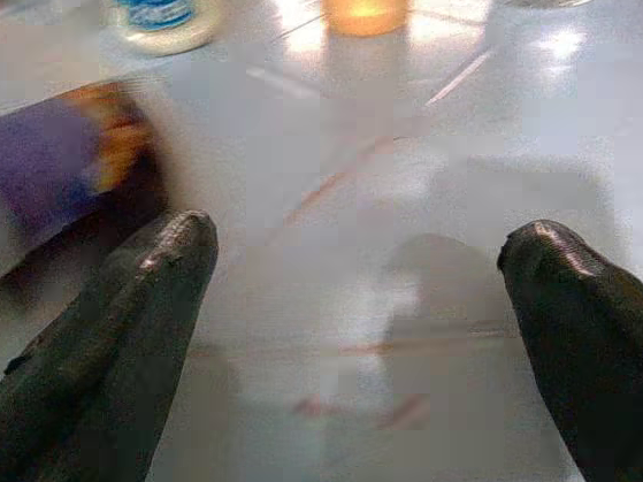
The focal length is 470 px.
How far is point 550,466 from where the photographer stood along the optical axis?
86 millimetres

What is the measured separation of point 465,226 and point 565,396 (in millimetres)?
61

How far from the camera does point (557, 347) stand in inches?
3.19

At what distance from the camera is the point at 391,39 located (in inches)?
9.44

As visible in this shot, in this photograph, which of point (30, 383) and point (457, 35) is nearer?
point (30, 383)

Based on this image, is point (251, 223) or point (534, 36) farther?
point (534, 36)

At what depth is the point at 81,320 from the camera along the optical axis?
0.063m

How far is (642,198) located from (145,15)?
9.14 inches

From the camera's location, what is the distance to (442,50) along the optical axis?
0.226 m

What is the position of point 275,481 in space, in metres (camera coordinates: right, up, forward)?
(-0.009, -0.046, 0.089)

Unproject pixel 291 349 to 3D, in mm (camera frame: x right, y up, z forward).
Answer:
(-7, -25, 107)

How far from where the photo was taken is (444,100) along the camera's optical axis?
0.188m

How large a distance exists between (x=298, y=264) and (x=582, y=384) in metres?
0.072

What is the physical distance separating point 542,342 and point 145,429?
0.070m

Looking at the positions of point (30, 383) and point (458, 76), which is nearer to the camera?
point (30, 383)

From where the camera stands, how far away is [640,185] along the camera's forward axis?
0.138 m

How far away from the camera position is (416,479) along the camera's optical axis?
0.285 ft

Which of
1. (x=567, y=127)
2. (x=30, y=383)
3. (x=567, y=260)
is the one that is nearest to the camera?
(x=30, y=383)

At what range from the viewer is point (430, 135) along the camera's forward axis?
169mm

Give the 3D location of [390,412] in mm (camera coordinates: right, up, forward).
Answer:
(14, -35, 96)

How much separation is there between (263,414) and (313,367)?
15 millimetres

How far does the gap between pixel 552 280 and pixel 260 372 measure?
6.3 centimetres

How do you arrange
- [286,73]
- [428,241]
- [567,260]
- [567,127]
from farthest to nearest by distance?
[286,73] → [567,127] → [428,241] → [567,260]
